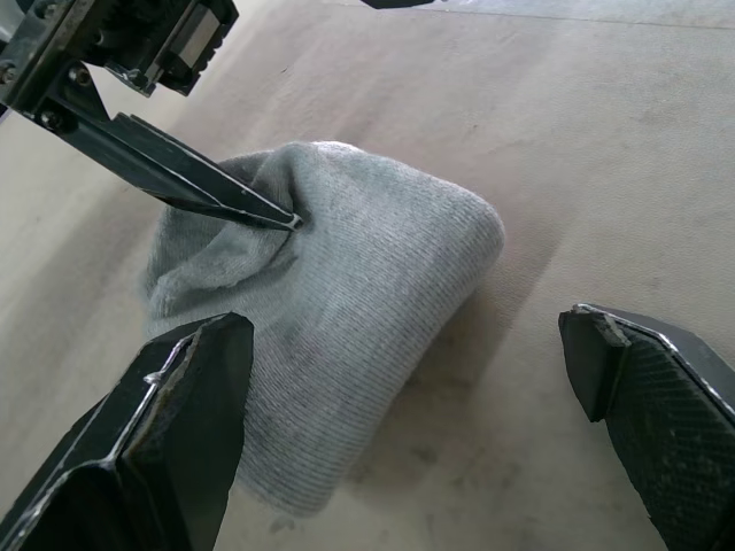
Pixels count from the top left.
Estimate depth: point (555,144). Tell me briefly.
Maybe 120 mm.
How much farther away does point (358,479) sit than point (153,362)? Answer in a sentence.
That's about 36 mm.
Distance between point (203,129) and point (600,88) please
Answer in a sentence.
That's roughly 183 mm.
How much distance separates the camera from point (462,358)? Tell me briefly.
Close to 109 mm.
